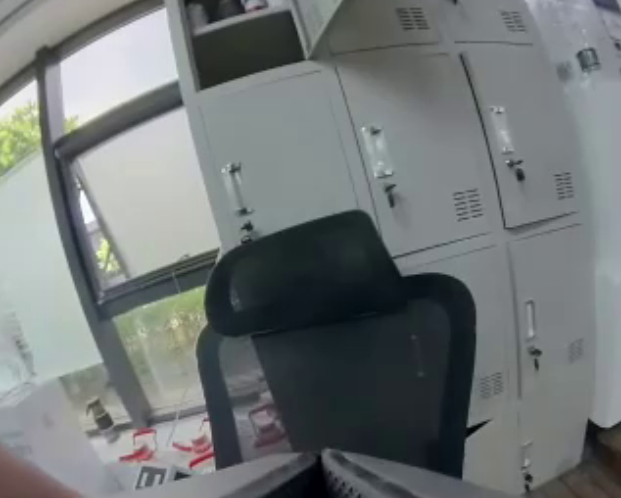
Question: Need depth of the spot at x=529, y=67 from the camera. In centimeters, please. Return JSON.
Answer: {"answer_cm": 61.7}

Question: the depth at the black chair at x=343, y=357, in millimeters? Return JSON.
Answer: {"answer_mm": 475}

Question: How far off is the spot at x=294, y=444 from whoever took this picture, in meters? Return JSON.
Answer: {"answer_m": 0.471}

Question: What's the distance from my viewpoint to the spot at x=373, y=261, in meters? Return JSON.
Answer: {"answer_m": 0.426}

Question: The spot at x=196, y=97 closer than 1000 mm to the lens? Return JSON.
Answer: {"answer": true}

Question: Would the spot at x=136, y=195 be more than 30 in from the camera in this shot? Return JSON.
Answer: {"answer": true}

